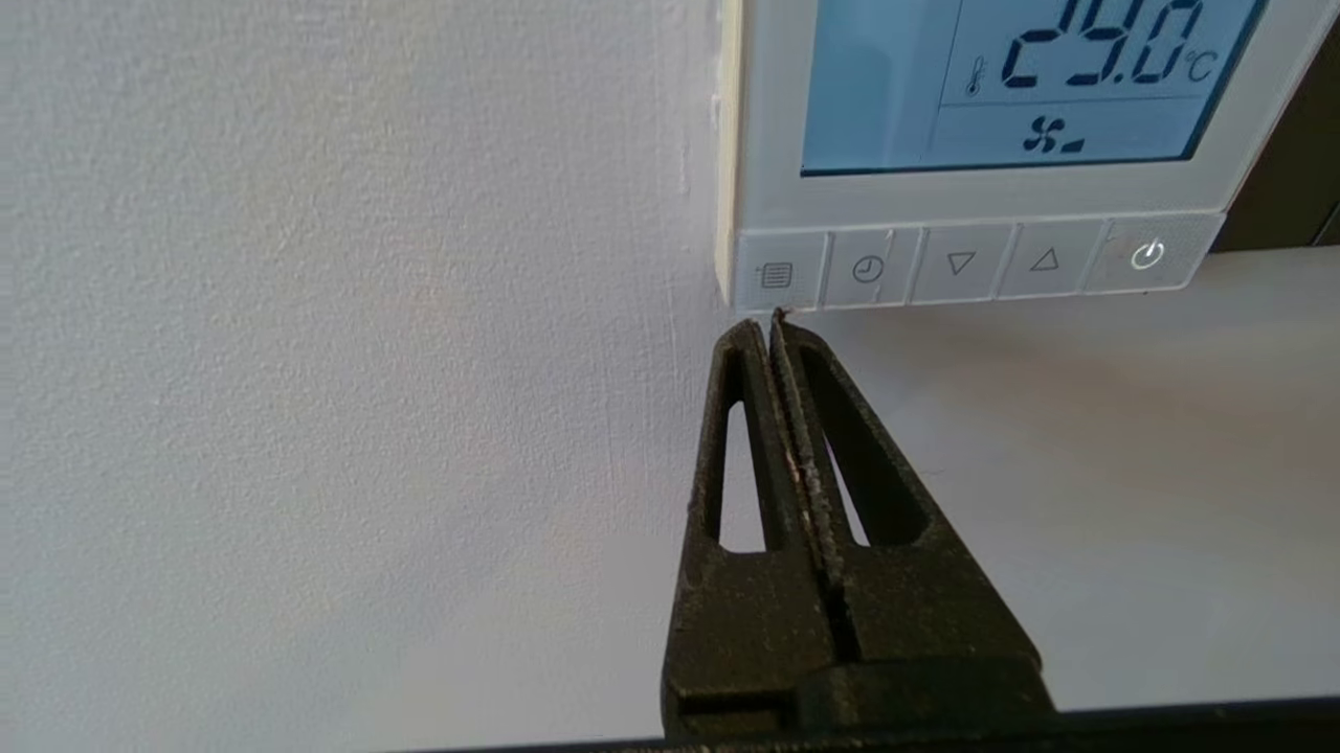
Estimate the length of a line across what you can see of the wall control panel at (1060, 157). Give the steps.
Actual size ≈ 8.8 cm
Endpoints: (719, 157), (1257, 157)
Apparent size = 1257 − 719 = 538 px
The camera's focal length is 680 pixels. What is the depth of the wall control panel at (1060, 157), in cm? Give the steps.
Depth = focal length × actual size / apparent size = 680 × 8.8 / 538 = 11.1 cm
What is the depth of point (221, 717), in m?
0.21
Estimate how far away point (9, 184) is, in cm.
10.7
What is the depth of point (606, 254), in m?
0.13
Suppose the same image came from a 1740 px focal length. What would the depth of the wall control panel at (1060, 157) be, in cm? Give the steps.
Depth = focal length × actual size / apparent size = 1740 × 8.8 / 538 = 28.5 cm
